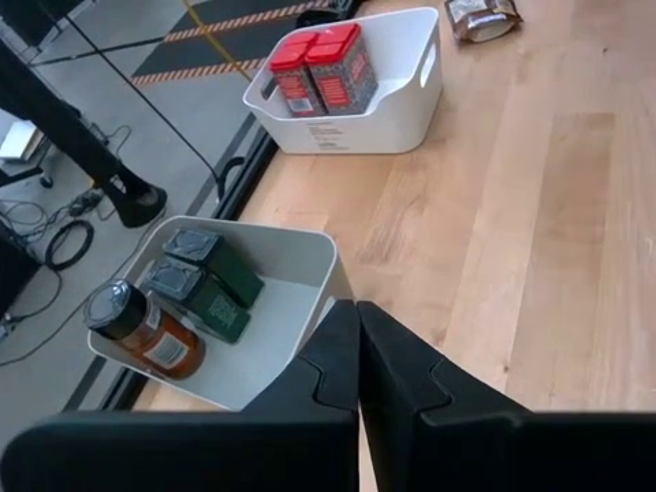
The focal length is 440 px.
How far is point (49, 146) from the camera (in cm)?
277.6
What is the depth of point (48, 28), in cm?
444.8
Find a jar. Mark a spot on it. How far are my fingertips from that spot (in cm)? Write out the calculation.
Where the fingertips would meet: at (352, 327), depth ≈ 11.0 cm
Jar: at (123, 316), depth ≈ 32.6 cm
Forward = object depth − fingertip depth = 32.6 − 11.0 = 21.6 cm
Right of the fingertips ≈ -14.9 cm
Down from the fingertips ≈ 3.0 cm
Distance = √(forward² + right² + down²) = √(21.6² + (-14.9)² + 3.0²) = 26.4 cm
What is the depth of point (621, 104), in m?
0.390
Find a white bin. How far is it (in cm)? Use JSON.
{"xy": [384, 130], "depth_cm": 43.8}
